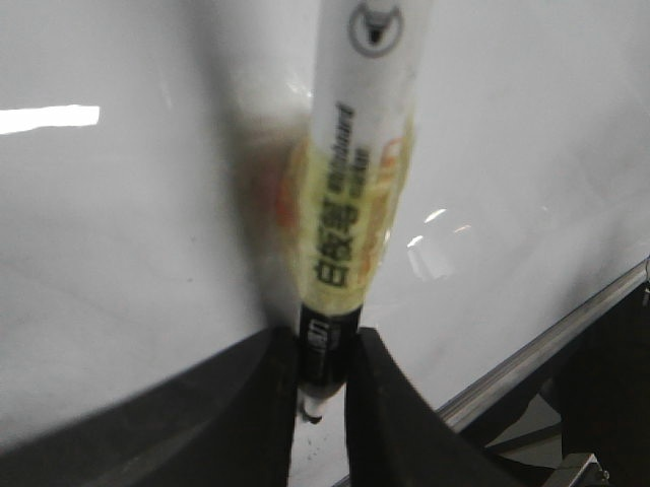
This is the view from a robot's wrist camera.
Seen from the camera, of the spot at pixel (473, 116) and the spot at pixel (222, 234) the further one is the spot at pixel (473, 116).
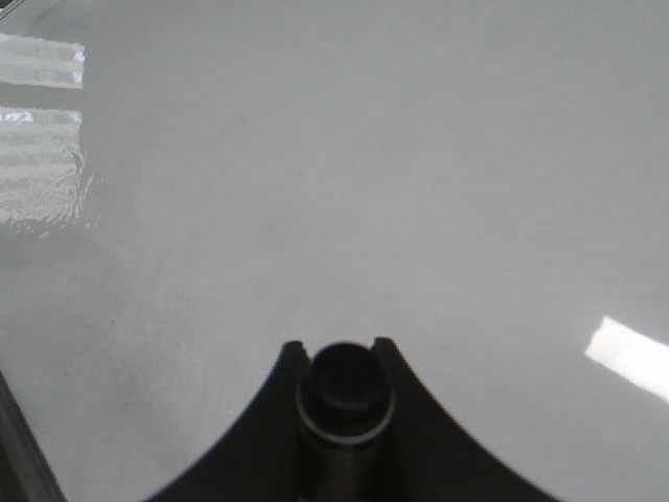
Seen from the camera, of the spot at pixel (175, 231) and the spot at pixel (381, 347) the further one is the spot at pixel (175, 231).
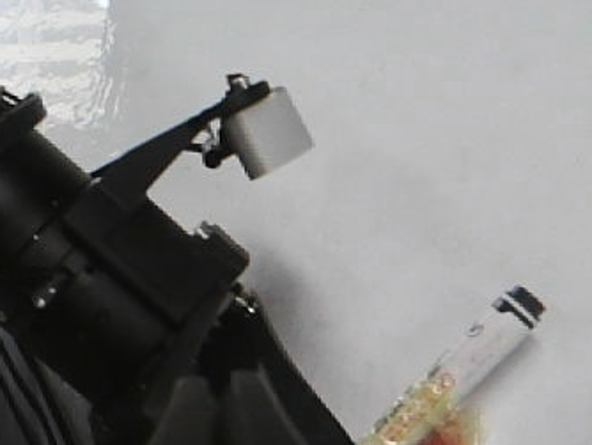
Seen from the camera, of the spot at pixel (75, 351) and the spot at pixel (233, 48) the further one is the spot at pixel (233, 48).
